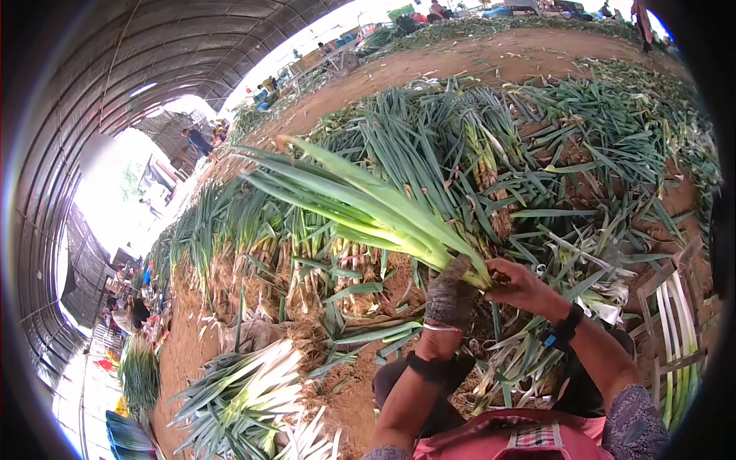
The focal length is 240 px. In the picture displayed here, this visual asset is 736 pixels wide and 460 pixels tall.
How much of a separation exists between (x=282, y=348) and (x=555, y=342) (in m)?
0.966

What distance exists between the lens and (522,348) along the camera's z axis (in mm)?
532

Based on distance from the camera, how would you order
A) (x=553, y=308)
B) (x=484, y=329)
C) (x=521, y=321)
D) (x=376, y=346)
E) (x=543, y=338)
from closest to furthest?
1. (x=553, y=308)
2. (x=543, y=338)
3. (x=521, y=321)
4. (x=484, y=329)
5. (x=376, y=346)

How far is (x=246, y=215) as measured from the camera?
142.0 centimetres

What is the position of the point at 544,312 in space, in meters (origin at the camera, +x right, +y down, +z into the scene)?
(0.255, 0.106, 0.262)

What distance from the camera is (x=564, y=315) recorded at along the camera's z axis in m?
0.243

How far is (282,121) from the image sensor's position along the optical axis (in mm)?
3681

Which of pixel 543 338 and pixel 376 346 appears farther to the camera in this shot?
pixel 376 346

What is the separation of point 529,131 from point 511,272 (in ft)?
3.746

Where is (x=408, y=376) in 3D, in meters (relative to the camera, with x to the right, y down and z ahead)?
(0.056, 0.202, 0.303)

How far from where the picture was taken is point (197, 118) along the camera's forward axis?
26.520 feet

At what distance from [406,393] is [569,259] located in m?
0.672

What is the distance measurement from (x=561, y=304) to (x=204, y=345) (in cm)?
216.5

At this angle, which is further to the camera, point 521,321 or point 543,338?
point 521,321

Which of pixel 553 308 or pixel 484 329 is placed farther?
pixel 484 329

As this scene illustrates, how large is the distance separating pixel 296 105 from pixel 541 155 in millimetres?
4412

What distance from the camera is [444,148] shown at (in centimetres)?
111.3

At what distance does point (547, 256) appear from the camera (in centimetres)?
65.0

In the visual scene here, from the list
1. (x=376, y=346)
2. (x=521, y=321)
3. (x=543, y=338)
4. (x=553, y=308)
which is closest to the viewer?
(x=553, y=308)

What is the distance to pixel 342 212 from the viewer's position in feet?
1.309

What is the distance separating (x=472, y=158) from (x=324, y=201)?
31.22 inches

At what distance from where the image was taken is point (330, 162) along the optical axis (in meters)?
0.347

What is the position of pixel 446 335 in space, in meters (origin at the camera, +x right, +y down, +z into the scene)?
(0.107, 0.134, 0.301)
